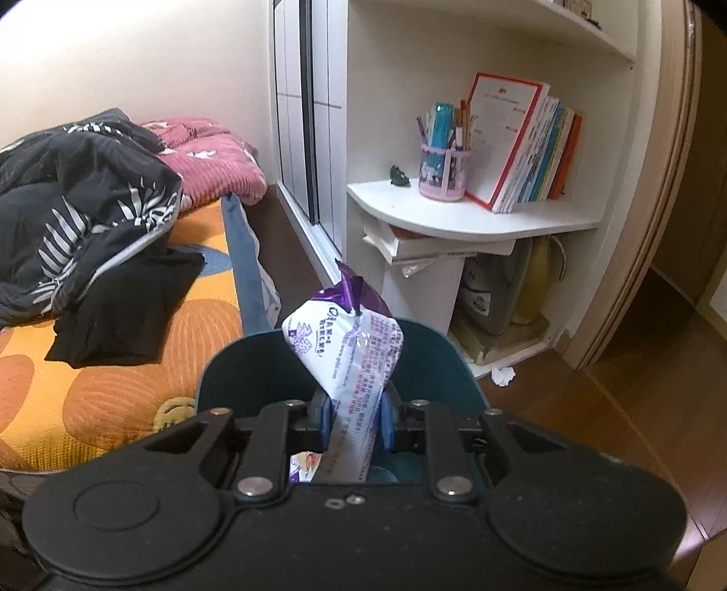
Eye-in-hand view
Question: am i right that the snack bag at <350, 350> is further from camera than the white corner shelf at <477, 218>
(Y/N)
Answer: N

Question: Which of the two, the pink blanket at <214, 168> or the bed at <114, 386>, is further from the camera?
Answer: The pink blanket, I'd say.

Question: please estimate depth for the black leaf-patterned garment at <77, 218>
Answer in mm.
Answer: Around 396 mm.

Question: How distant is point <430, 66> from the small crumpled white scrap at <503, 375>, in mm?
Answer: About 738 mm, straight-line.

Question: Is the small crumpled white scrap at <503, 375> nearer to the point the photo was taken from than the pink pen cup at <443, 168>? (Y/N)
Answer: N

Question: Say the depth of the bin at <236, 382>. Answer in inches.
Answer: Estimated at 11.3 in.

